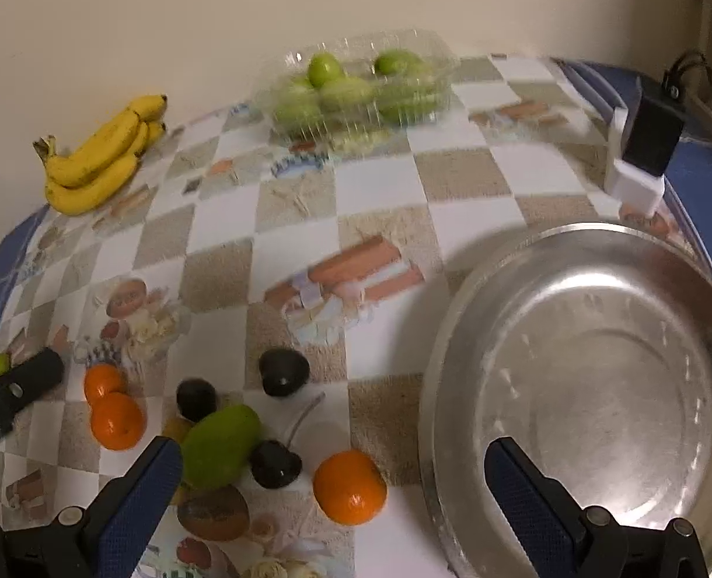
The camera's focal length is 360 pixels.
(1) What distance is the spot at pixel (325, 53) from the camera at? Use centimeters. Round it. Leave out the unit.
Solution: 33
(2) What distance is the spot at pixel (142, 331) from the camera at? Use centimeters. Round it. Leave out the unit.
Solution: 25
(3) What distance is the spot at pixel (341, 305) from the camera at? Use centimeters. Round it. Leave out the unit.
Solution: 23
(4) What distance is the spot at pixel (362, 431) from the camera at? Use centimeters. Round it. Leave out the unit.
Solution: 18
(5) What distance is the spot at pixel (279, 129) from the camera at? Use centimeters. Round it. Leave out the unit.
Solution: 32
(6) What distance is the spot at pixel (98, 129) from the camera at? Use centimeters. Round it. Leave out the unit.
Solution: 40
